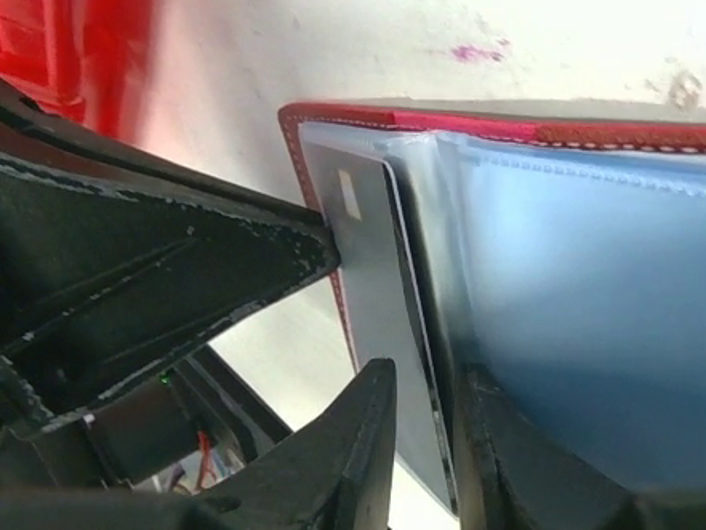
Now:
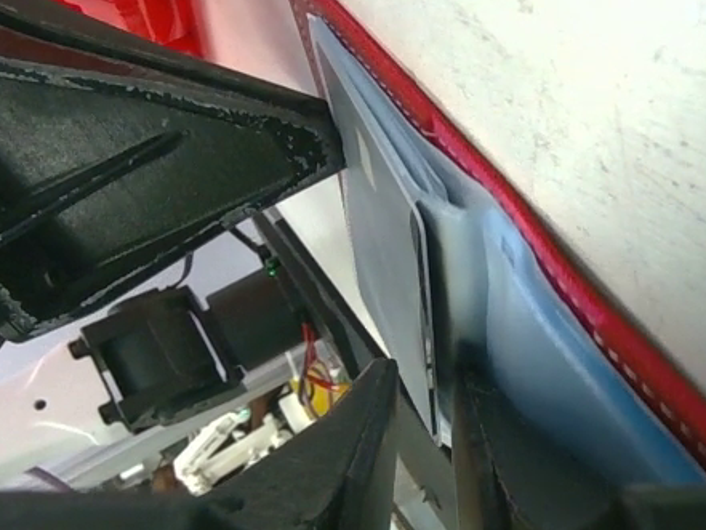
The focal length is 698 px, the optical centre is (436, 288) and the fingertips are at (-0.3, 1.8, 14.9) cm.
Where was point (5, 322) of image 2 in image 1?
[20, 418]
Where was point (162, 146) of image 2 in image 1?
[185, 251]
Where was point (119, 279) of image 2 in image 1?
[135, 372]
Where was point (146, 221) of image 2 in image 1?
[158, 319]
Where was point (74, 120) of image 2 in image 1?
[105, 228]
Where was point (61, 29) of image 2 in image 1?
[92, 147]
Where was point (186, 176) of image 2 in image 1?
[202, 278]
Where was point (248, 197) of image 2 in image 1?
[255, 296]
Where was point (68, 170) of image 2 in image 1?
[92, 273]
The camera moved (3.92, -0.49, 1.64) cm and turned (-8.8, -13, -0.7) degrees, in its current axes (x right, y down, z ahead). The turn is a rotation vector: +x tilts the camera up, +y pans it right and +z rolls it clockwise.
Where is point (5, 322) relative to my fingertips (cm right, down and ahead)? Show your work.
Same point in image 1: (20, 418)
Lens distortion: small
Without the rotation = (20, 418) rotated by (8.8, 13, 0.7) degrees = (216, 298)
Disparity in x = 216 - 5 = 211 px
Pixels from centre = 216 - 436 = -220 px
Depth = (focal length * move right - pixels from centre * move ahead) / disparity = (698 * 3.92 - (-220) * 1.64) / 211 = (2736.16 - (-360.8)) / 211 = 3096.96 / 211 = 14.7 cm
Right of the camera = (x - centre x) * depth / focal length = (5 - 436) * 14.7 / 698 = -9.1 cm
Down from the camera = (y - centre y) * depth / focal length = (322 - 288) * 14.7 / 698 = 0.7 cm
Offset = (right, down, depth) - fingertips = (-9.1, 0.7, 14.7) - (-0.3, 1.8, 14.9) = (-8.8, -1.1, -0.2) cm
Is that point where the fingertips would close? no
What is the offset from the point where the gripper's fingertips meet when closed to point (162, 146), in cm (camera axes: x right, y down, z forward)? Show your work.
Same point in image 1: (185, 251)
Lens distortion: small
Without the rotation = (185, 251) rotated by (8.8, 13, 0.7) degrees = (351, 144)
Disparity in x = 351 - 162 = 189 px
Pixels from centre = 351 - 436 = -85 px
Depth = (focal length * move right - pixels from centre * move ahead) / disparity = (698 * 3.92 - (-85) * 1.64) / 189 = (2736.16 - (-139.4)) / 189 = 2875.56 / 189 = 15.2 cm
Right of the camera = (x - centre x) * depth / focal length = (162 - 436) * 15.2 / 698 = -6.0 cm
Down from the camera = (y - centre y) * depth / focal length = (146 - 288) * 15.2 / 698 = -3.1 cm
Offset = (right, down, depth) - fingertips = (-6.0, -3.1, 15.2) - (-0.3, 1.8, 14.9) = (-5.7, -4.9, 0.3) cm
Is that point where the fingertips would close? no
